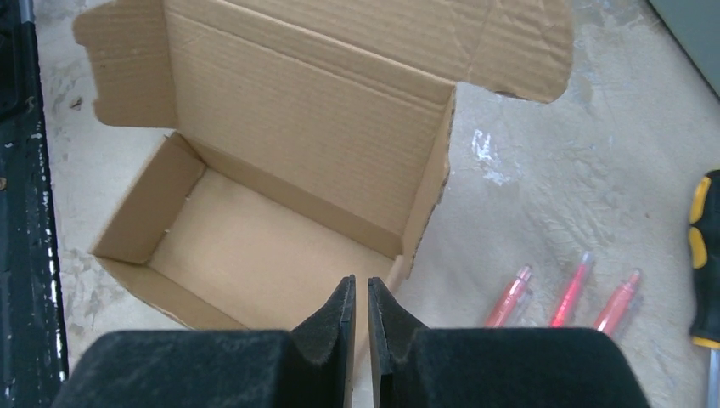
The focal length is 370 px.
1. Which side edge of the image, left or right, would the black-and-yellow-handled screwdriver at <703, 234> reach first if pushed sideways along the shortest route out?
Right.
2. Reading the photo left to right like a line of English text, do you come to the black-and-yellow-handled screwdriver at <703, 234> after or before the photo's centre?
After.
